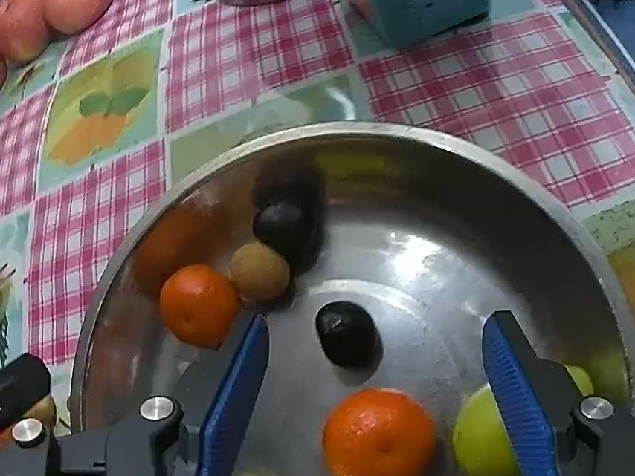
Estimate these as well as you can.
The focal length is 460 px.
[request] I'm curious, is the brown fruit at 260,275 wider than 2 in?
[reply] no
[request] For the steel bowl at 438,234, the stationary target, which direction must the brown fruit at 260,275 be moved horizontally in the image?
[reply] right
